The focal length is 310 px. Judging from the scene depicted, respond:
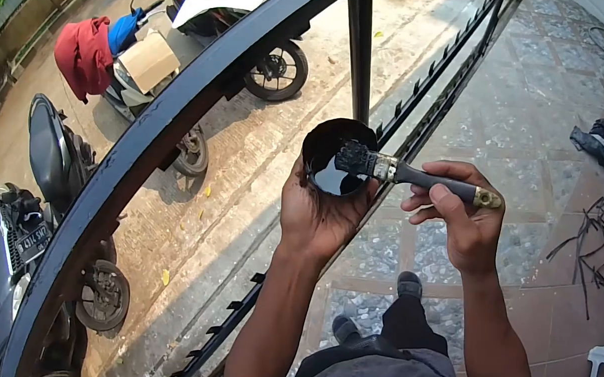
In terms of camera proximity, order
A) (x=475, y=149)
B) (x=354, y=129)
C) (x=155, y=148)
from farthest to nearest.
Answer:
(x=475, y=149)
(x=354, y=129)
(x=155, y=148)

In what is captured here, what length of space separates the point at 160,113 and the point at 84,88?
153.8 centimetres

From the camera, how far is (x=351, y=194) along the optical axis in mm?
358

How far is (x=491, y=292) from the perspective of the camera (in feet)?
0.866

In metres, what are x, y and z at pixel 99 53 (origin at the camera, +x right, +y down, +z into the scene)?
(-1.081, -0.657, 1.226)

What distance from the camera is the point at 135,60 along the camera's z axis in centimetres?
127.3

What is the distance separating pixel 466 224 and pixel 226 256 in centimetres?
157.9

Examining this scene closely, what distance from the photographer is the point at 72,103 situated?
237.1cm

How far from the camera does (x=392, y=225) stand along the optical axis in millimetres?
1468

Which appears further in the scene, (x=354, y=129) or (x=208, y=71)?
(x=354, y=129)

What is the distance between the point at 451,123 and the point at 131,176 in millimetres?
1735

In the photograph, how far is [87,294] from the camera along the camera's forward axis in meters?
1.693

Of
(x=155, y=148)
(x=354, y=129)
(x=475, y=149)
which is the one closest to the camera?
(x=155, y=148)

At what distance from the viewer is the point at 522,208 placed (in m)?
1.231

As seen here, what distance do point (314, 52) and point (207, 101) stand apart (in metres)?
2.030

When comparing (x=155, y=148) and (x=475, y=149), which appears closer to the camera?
(x=155, y=148)

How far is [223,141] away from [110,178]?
181.3 centimetres

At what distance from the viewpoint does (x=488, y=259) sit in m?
0.257

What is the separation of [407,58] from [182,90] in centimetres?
201.7

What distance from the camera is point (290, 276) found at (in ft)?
1.080

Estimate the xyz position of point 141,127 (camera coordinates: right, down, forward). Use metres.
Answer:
(-0.151, -0.053, 0.255)

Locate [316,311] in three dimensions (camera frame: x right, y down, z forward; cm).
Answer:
(5.6, 59.2, 139.5)
